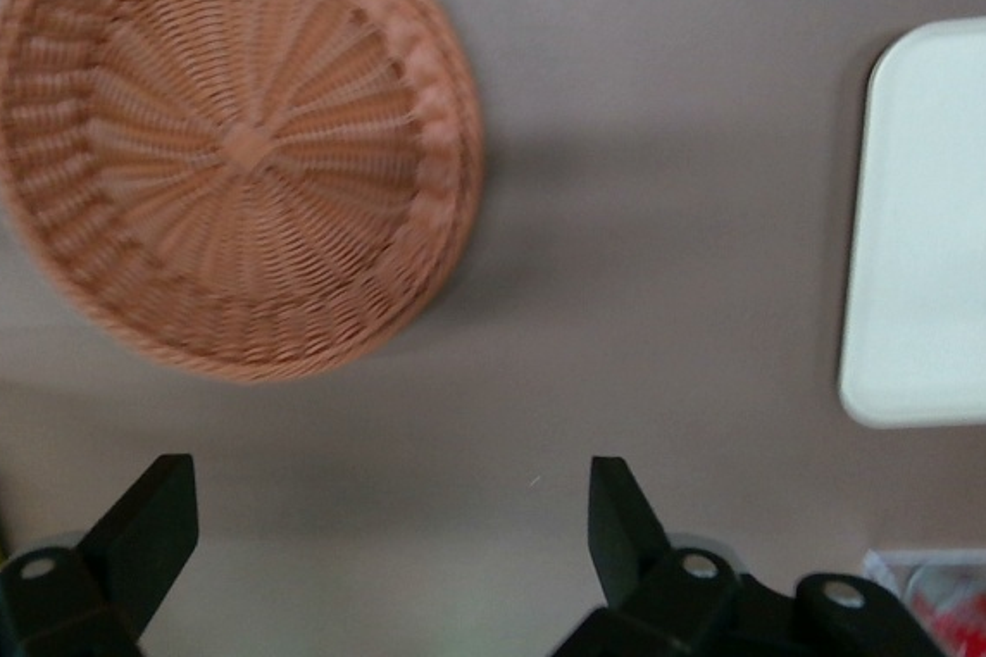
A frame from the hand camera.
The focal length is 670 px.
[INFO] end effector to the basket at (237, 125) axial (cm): 28.2
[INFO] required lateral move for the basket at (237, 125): left
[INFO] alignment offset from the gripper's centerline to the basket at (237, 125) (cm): left 12.1, then up 8.8
